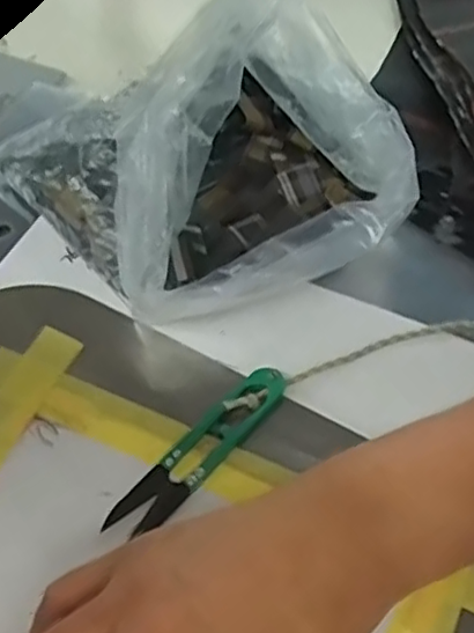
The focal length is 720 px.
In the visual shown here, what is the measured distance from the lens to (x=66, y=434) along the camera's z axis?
0.33 m

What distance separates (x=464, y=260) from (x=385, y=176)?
0.244 feet

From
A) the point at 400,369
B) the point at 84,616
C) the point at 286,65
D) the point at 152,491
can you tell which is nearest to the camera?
the point at 84,616

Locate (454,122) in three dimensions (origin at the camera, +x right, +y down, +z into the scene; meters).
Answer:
(0.128, -0.114, 0.436)

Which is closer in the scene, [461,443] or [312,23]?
[461,443]

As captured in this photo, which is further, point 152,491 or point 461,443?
point 152,491

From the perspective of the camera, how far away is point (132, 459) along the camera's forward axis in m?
0.33

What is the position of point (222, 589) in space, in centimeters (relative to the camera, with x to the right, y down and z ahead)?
(-0.5, 9.2, 23.6)

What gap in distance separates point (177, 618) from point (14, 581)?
0.330 ft

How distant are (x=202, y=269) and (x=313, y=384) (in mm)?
85

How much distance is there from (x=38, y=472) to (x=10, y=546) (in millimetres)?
36

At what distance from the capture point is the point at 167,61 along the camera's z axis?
38.5 centimetres

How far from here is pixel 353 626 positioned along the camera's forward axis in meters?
0.24

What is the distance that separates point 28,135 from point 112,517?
9.43 inches

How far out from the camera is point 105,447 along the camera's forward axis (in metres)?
0.33

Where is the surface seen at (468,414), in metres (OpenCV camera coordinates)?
(0.083, 0.035, 0.257)

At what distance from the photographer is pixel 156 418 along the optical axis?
0.34 m

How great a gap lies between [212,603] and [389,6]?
18.56 inches

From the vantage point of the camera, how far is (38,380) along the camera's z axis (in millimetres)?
349

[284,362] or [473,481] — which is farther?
[284,362]

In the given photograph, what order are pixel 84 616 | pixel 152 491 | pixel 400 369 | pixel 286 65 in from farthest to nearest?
pixel 286 65 > pixel 400 369 > pixel 152 491 > pixel 84 616

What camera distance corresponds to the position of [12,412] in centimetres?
34.0

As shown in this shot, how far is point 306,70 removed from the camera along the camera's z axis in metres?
0.38
